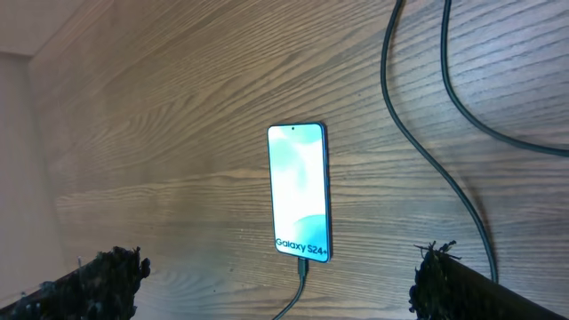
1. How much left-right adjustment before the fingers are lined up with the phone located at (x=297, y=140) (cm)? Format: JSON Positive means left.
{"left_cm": -1.6}
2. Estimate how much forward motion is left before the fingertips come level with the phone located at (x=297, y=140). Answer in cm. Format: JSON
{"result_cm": 23.3}
